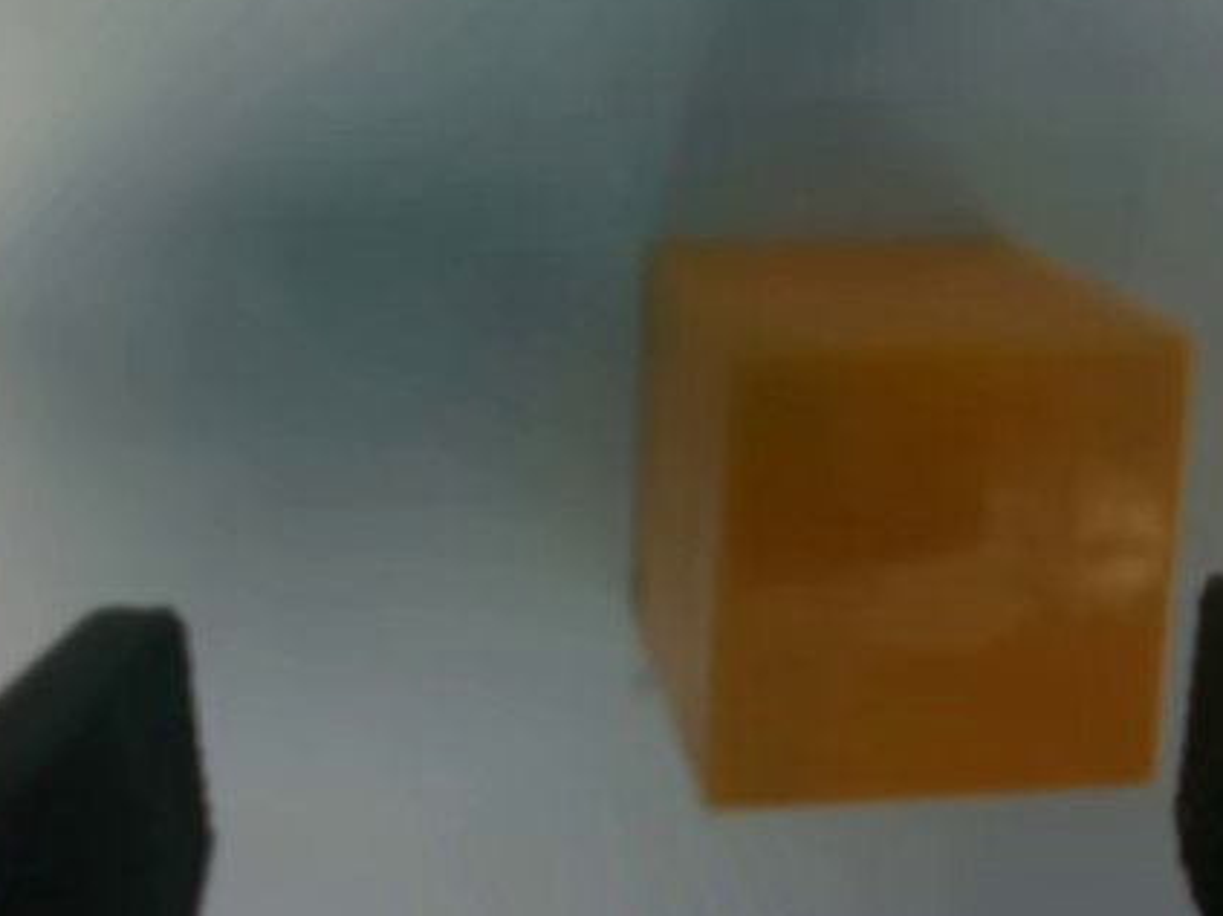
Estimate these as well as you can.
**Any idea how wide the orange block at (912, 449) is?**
About 5.1 cm

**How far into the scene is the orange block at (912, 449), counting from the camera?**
About 14.3 cm

